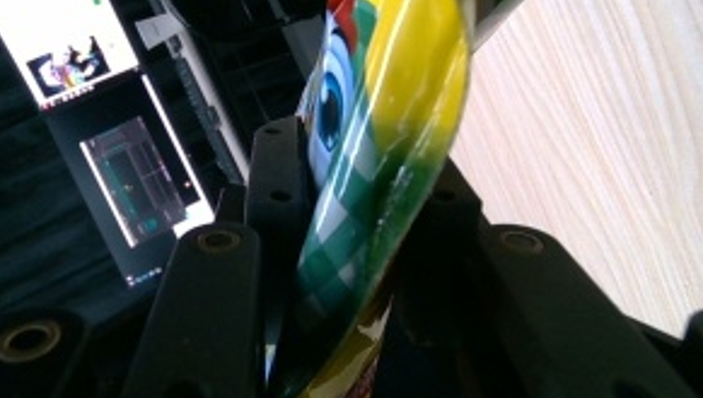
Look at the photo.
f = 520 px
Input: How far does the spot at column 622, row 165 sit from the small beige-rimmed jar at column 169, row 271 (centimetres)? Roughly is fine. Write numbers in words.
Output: No small beige-rimmed jar in this image.
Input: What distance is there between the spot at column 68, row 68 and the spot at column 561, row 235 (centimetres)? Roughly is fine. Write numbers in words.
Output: One hundred sixty-five centimetres.
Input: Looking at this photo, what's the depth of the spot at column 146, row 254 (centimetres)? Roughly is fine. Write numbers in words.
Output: One hundred eighty centimetres.
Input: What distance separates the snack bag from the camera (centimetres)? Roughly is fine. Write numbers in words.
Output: Six centimetres.
